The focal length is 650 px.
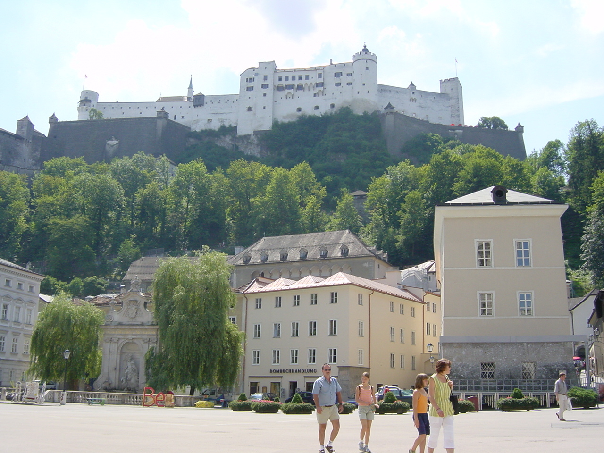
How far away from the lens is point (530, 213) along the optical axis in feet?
116

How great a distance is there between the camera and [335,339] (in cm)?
4675

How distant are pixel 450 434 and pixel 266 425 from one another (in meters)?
10.2

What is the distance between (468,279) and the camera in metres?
35.3

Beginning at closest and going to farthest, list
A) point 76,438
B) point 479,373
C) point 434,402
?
point 434,402
point 76,438
point 479,373

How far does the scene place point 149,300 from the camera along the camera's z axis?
5116 cm

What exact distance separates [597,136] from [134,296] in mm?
59758

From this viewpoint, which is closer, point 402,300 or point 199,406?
point 199,406

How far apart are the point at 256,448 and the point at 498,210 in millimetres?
25843

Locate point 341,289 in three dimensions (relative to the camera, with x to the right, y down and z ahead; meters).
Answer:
(2.92, 4.58, 47.41)

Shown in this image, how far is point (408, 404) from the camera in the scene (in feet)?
105

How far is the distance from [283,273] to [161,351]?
29523 millimetres

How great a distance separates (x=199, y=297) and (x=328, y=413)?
2893 centimetres

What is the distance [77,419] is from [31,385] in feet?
54.7

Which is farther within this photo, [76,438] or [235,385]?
[235,385]

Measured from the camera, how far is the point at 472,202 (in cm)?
3641

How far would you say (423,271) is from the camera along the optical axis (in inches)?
2852

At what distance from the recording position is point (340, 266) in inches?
2687

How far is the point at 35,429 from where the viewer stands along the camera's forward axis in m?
16.6

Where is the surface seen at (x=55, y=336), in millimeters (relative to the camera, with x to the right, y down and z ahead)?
(-17027, 7591, 44750)

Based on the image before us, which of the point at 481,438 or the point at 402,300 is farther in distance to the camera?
the point at 402,300

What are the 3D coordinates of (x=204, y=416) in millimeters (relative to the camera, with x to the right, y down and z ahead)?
(-3821, 7447, 25359)

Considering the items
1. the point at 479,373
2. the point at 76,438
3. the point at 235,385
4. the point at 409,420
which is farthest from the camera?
the point at 235,385
